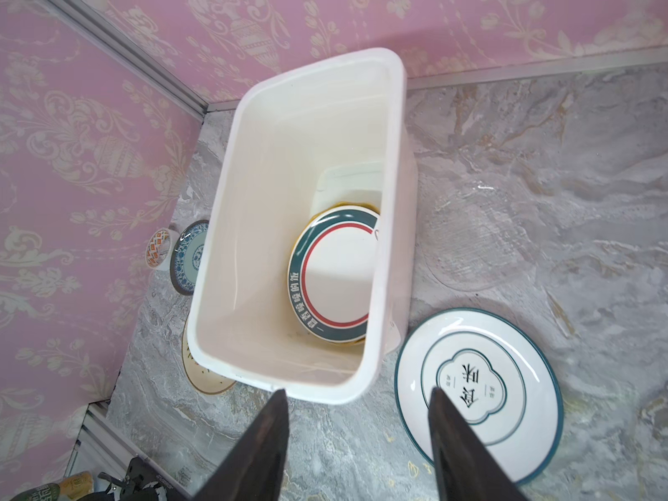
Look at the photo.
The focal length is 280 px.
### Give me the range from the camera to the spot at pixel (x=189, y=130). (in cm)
79.8 centimeters.

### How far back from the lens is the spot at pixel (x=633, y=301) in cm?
27.6 centimeters.

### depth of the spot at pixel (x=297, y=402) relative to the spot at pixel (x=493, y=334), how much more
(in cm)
11.7 centimeters.

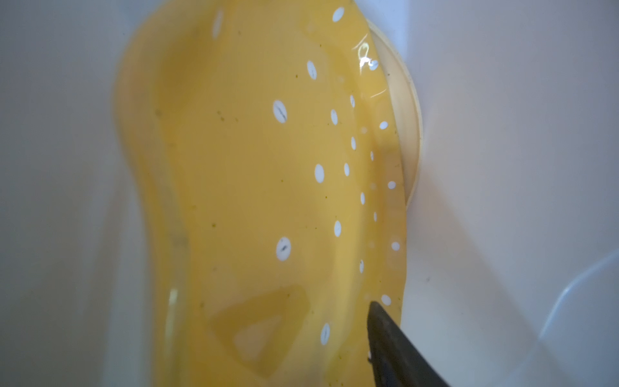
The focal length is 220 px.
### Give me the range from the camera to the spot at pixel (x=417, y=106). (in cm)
15.6 centimeters.

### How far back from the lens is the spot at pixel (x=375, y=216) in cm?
18.4 centimeters.

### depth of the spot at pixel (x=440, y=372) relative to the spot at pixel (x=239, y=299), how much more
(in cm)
3.8 centimeters.

